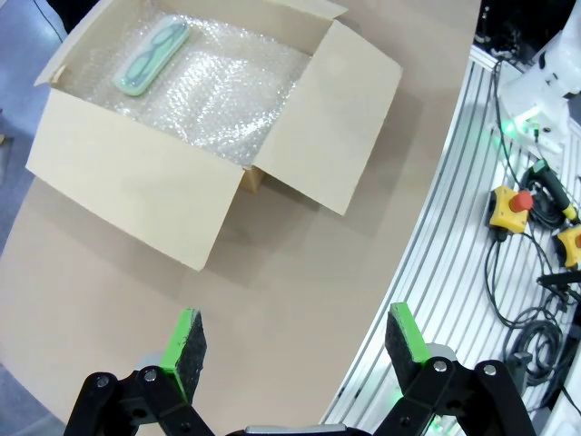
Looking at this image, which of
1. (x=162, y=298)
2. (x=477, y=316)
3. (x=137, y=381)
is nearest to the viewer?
(x=137, y=381)

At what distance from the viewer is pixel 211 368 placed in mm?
413

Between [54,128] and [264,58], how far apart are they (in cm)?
34.3

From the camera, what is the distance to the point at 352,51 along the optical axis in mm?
394

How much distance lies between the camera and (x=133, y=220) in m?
0.369

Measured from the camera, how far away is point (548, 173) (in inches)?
24.31

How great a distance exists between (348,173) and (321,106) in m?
0.088

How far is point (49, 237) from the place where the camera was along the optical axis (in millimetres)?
427

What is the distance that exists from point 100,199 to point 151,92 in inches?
8.01

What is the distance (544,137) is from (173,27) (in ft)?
2.964

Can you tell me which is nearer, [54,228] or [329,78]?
[329,78]

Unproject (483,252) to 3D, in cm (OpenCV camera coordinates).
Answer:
(40.5, 3.8, 63.4)

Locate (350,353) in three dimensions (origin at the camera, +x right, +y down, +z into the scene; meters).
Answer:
(0.074, 0.164, 0.426)

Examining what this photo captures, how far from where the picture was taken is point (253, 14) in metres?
0.439

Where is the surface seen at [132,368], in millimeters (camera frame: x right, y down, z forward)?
(-236, 192, 405)

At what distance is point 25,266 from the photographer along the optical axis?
41.6cm

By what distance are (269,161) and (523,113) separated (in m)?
0.708

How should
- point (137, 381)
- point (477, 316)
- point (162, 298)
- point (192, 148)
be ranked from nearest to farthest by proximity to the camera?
point (137, 381), point (192, 148), point (162, 298), point (477, 316)

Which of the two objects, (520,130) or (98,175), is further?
(520,130)

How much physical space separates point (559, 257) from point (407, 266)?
452 mm

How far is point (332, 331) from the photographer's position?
43.1 centimetres

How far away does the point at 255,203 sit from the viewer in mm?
455
